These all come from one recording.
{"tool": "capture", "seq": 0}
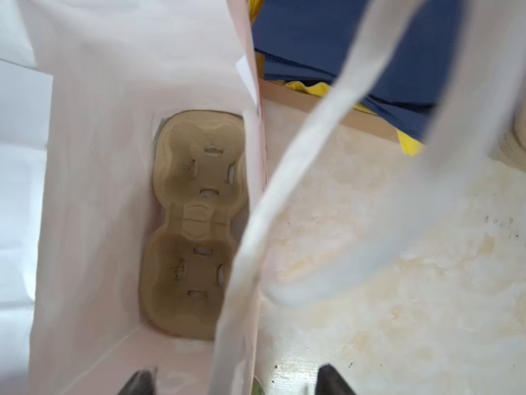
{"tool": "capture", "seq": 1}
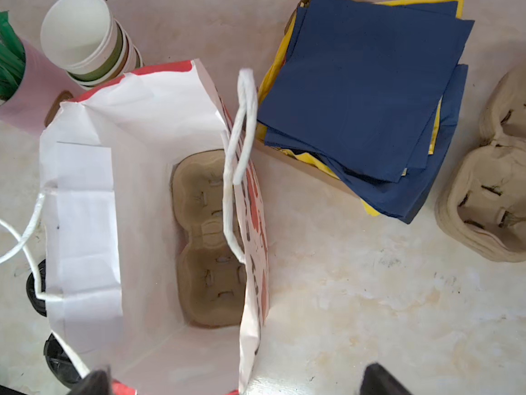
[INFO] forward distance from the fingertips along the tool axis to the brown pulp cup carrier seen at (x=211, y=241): 289mm
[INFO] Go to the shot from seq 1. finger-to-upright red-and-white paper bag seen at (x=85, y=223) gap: 193mm
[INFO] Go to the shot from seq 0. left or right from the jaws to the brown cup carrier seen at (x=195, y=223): left
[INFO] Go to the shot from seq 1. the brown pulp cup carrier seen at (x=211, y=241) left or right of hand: left
